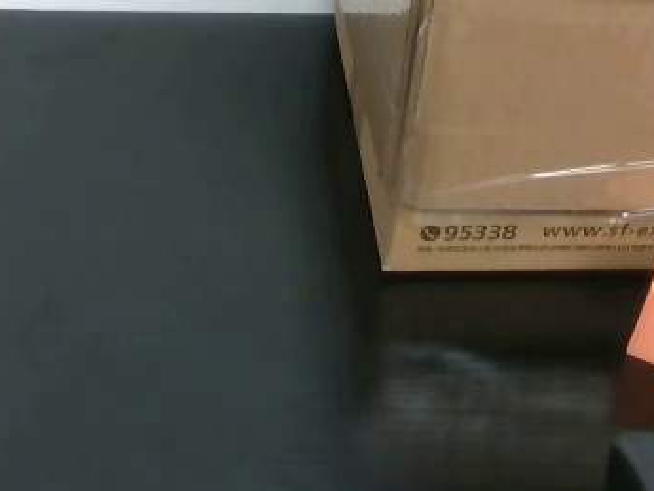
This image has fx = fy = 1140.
Q1. what is distance between point [302, 353] and point [313, 334]
[cm]
A1. 1.2 centimeters

Q2. How far apart, point to point, are point [201, 25] and point [18, 101], in cm?
A2. 12.4 centimeters

Q3. Work out how far point [201, 25] is from the camera's viewpoint. [cm]
A3. 65.9 centimeters

Q4. Tell me if point [199, 488] is beyond 20 centimeters from the camera.
A4. Yep

Q5. which is deeper point [313, 334] or point [205, 36]
A5. Point [205, 36]

